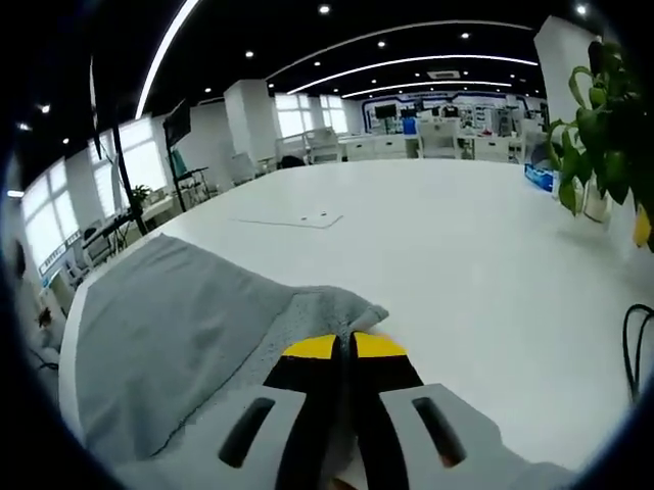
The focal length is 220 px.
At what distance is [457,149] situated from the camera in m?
1.972

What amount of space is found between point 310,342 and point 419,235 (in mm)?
205

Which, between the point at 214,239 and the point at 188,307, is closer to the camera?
the point at 188,307

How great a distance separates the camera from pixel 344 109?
20.055 feet

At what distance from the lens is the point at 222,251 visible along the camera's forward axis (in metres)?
0.318

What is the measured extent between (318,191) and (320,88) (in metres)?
6.771

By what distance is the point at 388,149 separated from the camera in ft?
7.816

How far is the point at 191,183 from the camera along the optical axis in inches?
78.45

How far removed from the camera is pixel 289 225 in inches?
14.41

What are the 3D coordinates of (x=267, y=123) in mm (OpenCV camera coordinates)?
(-1574, -2553, 4091)

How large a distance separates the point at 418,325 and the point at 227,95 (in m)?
5.309

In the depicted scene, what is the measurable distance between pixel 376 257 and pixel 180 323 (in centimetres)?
23.0

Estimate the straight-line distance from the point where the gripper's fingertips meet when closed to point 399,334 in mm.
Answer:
37

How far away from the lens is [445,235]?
0.246 m

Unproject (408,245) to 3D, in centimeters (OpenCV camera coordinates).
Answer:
(8.0, 0.8, 24.2)

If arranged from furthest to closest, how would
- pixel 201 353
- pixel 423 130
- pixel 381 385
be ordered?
pixel 423 130 > pixel 201 353 > pixel 381 385

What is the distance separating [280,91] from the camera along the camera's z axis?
4929 millimetres

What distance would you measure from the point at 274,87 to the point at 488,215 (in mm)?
6224

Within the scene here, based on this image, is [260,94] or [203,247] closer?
[203,247]

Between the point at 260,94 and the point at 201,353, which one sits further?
the point at 260,94

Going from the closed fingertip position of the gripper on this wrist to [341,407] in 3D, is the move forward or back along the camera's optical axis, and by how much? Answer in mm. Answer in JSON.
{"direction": "back", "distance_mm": 44}

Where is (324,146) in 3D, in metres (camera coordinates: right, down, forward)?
(-0.194, -1.252, 2.742)

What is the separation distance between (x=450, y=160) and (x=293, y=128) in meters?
5.751

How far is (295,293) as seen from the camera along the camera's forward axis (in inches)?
7.55

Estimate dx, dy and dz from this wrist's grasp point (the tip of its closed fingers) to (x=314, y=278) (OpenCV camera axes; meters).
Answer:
(-0.037, -0.015, 0.092)

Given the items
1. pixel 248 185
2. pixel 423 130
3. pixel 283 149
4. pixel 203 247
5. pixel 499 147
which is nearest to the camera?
pixel 203 247

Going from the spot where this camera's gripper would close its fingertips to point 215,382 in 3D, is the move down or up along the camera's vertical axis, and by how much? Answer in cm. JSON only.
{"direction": "down", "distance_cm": 5.2}
